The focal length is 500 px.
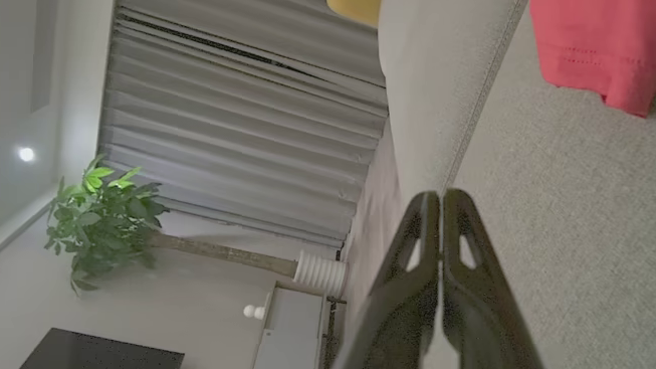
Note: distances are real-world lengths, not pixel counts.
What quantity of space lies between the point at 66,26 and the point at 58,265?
1613mm

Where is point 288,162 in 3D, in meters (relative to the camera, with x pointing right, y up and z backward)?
(-0.298, 0.179, -4.116)

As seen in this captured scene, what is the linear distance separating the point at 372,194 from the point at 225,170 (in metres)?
1.297

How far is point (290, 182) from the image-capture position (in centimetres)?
419.1

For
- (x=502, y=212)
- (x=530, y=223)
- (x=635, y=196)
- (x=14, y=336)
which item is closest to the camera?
(x=635, y=196)

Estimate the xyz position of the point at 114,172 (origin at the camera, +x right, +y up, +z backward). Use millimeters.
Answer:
(-1424, 88, -3737)

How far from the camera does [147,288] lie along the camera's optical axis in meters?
3.533

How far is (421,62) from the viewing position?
0.813 metres

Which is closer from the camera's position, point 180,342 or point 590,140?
point 590,140

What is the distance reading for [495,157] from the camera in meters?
0.329

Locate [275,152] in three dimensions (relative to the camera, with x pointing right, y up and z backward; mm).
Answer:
(-397, 257, -4096)

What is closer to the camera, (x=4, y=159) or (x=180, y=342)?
(x=180, y=342)

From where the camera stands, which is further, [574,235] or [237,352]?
[237,352]

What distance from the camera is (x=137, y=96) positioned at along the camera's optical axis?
13.160 ft

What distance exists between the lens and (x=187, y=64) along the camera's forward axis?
3867 millimetres

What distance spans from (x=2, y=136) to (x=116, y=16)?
1.055 metres

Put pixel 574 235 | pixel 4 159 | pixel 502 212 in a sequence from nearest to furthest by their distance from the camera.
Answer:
pixel 574 235 < pixel 502 212 < pixel 4 159

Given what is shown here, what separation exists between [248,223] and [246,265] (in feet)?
2.088

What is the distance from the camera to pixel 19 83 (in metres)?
3.526

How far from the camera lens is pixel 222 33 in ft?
12.279

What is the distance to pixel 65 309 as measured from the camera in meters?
3.245

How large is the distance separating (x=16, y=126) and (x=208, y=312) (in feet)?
5.680

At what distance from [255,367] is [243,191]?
1.814 metres
